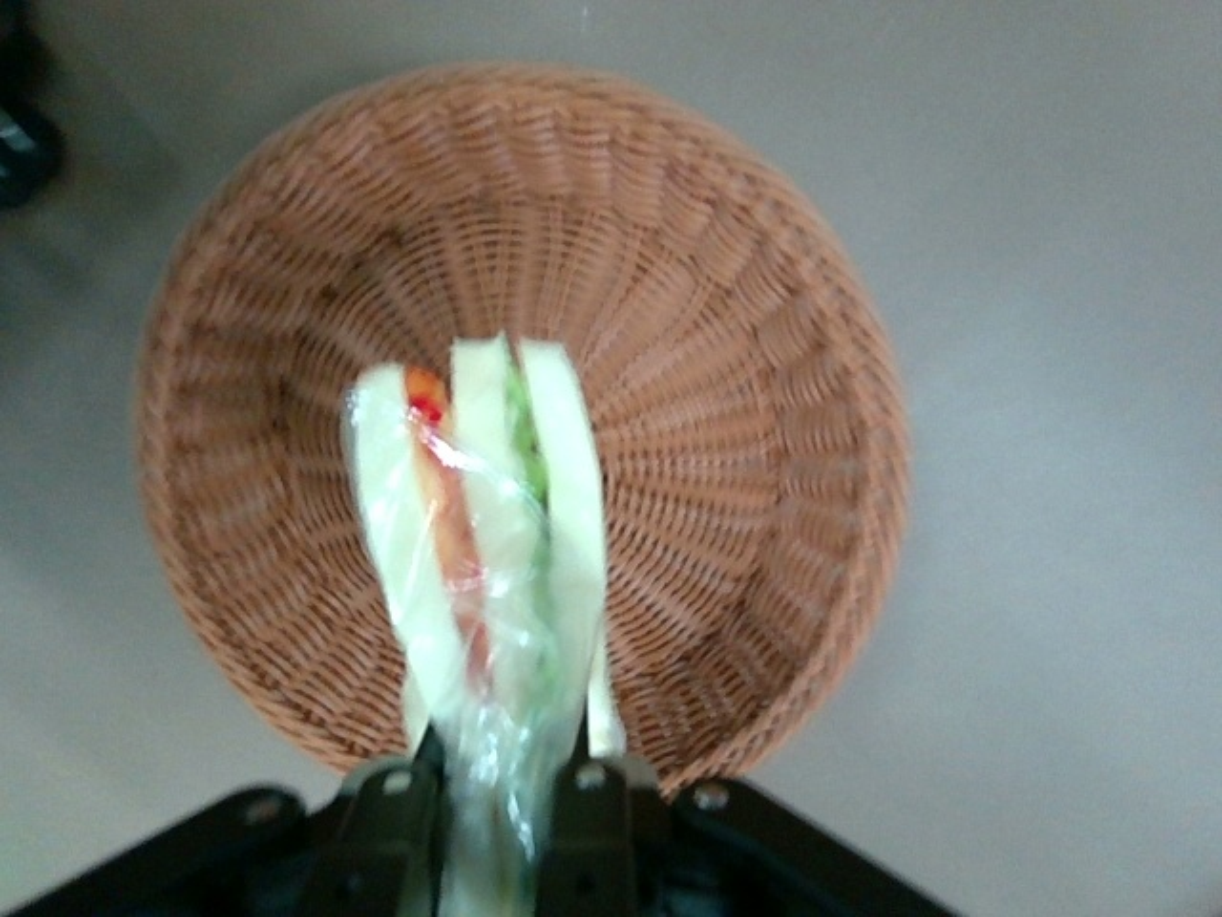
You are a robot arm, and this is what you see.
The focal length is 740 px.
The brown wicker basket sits 30 centimetres from the camera.
